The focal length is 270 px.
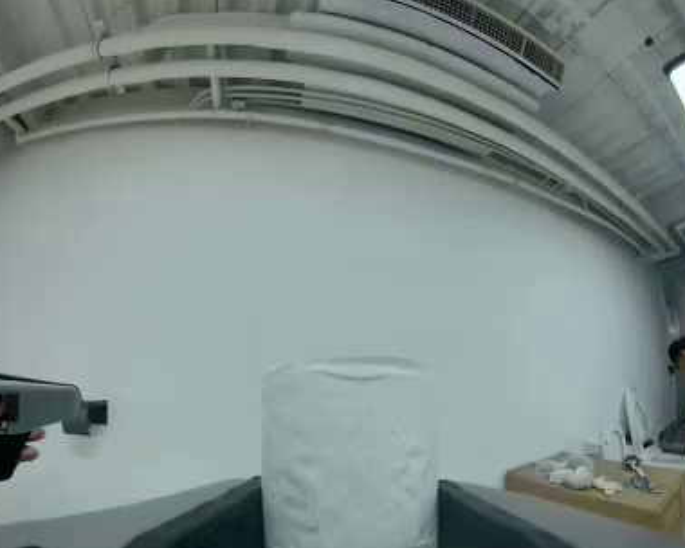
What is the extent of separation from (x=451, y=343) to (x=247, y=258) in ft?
3.368

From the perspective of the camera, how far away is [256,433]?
0.902 m

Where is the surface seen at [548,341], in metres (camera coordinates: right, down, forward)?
(1.323, 0.371, 1.423)

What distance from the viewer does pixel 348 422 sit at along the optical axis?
84 mm

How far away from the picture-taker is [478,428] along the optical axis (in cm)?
109.6

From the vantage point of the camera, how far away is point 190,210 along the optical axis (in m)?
1.194

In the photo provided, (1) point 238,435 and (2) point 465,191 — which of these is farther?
(2) point 465,191

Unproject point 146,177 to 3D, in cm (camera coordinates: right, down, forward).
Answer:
(-94.8, -51.3, 121.2)

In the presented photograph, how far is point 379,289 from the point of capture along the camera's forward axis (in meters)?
1.252

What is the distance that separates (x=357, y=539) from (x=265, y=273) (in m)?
1.148

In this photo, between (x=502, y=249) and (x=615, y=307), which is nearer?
(x=502, y=249)

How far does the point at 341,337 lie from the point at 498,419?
947mm

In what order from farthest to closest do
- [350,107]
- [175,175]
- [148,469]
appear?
[350,107] → [175,175] → [148,469]

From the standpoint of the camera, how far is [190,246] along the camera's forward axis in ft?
3.712

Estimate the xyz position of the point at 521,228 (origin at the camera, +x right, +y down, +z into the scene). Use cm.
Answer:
(124.1, -37.7, 172.2)

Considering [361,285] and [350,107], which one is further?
[350,107]

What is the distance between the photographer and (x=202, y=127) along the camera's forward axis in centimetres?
139.2

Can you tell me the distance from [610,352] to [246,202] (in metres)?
2.834

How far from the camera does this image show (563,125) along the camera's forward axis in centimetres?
162.7

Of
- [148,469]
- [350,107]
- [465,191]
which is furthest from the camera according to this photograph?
[465,191]

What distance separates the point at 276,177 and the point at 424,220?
799mm

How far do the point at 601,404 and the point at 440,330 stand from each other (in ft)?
5.381

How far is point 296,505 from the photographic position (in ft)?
0.241
